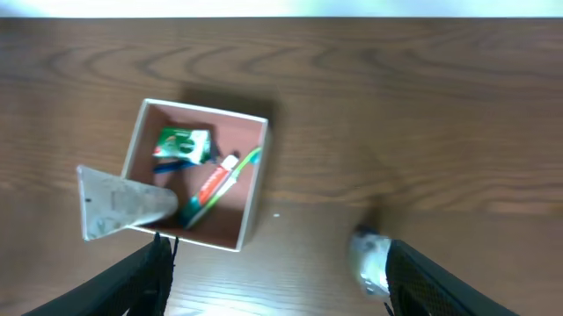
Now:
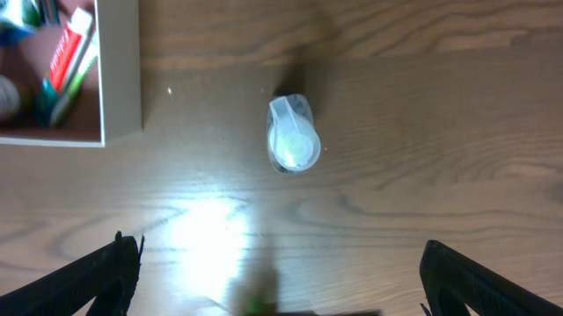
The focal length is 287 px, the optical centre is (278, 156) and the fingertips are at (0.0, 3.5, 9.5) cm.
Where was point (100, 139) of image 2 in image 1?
[235, 247]
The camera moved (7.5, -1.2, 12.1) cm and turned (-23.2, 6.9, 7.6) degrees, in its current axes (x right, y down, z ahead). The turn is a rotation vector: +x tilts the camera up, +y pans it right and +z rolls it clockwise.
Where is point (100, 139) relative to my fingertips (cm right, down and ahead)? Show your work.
Match in image 1: (235, 247)
Lens distortion: small
Corrected for the turn = (235, 247) rotated by (23.2, -6.9, -7.6) degrees = (206, 136)
Parallax in x = 206 - 100 = 106 px
Pixels from centre = 206 - 278 = -72 px
Depth = (focal length · move right - pixels from centre · move ahead) / parallax = (287 · 7.5 - (-72) · 12.1) / 106 = (2152.5 - (-871.2)) / 106 = 3023.7 / 106 = 28.5 cm
Right of the camera ≈ -17.9 cm
Down from the camera ≈ -1.8 cm
Offset = (right, down, depth) - fingertips = (-17.9, -1.8, 28.5) - (0.0, 3.5, 9.5) = (-17.9, -5.3, 19.0) cm
Between the fingers? no
